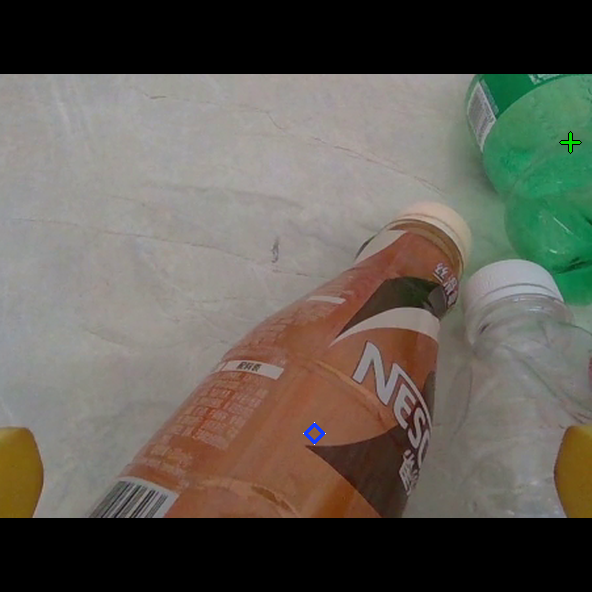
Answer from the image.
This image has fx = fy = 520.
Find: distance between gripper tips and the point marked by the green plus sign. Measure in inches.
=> 5.9 inches, roughly.
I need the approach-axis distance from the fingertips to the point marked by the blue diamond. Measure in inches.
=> 0.4 inches from the fingertips.
